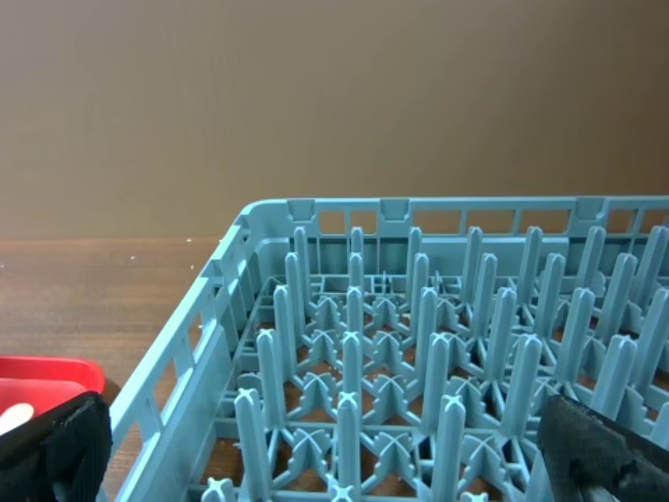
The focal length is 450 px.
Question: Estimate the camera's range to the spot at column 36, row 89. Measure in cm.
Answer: Approximately 56.9 cm.

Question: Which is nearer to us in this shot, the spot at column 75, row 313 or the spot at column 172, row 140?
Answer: The spot at column 75, row 313 is the nearer one.

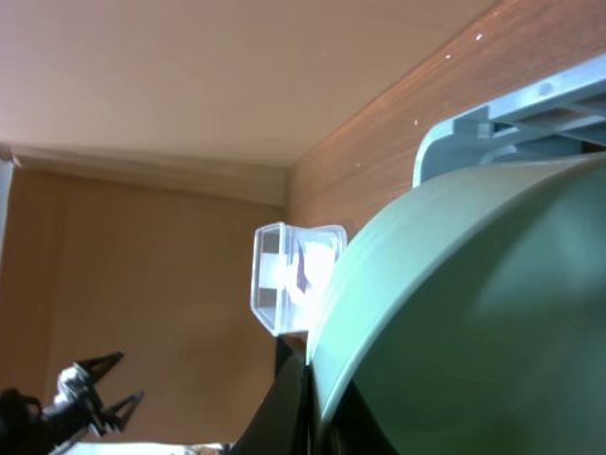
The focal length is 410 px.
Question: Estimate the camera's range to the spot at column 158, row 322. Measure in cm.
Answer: Approximately 108.9 cm.

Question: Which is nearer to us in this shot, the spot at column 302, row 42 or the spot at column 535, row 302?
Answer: The spot at column 535, row 302 is the nearer one.

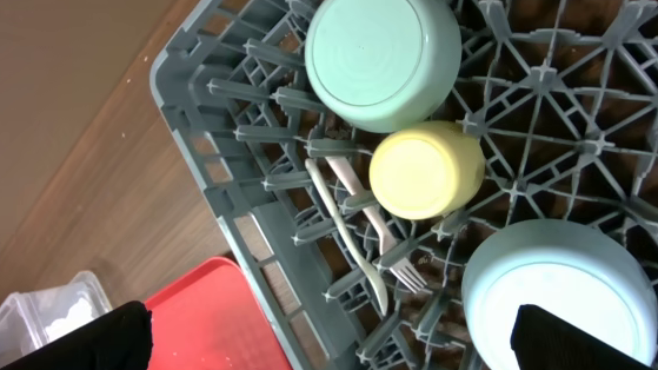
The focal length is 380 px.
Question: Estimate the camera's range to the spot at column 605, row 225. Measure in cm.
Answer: Approximately 27.8 cm.

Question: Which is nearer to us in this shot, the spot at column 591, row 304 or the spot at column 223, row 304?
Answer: The spot at column 591, row 304 is the nearer one.

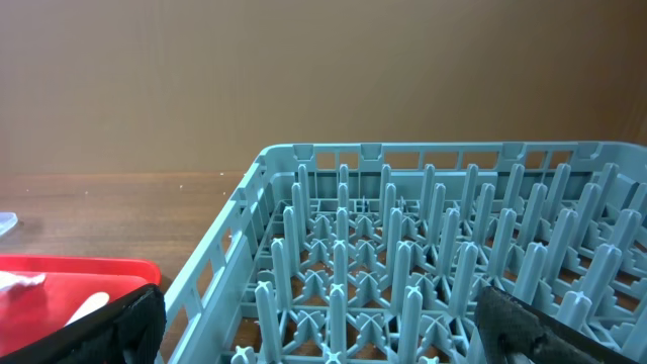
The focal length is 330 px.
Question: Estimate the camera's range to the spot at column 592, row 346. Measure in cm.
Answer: Approximately 6.1 cm.

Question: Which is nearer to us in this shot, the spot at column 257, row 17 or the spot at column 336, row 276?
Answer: The spot at column 336, row 276 is the nearer one.

